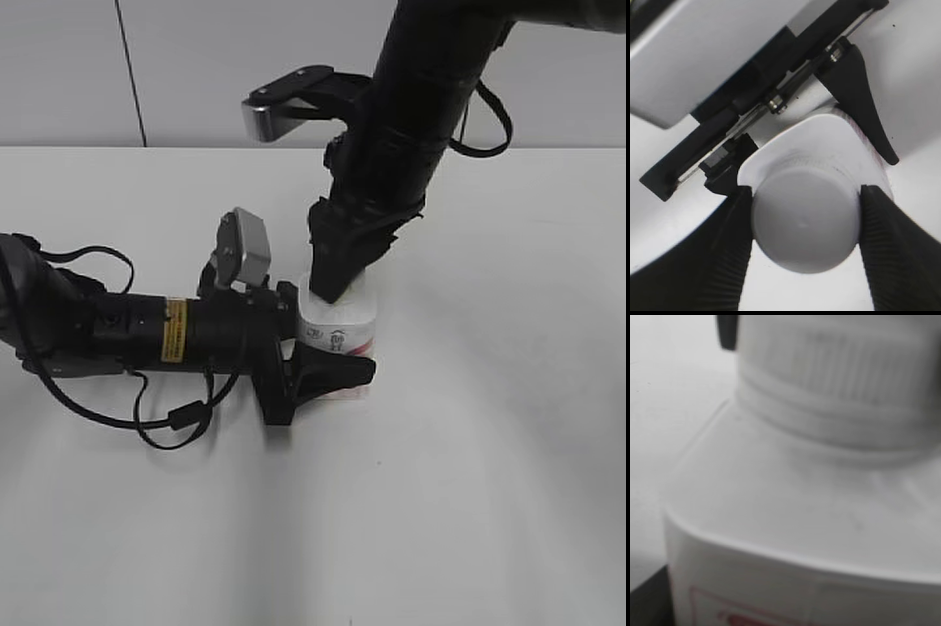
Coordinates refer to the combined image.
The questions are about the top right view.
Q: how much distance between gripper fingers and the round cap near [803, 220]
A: Roughly 1.8cm.
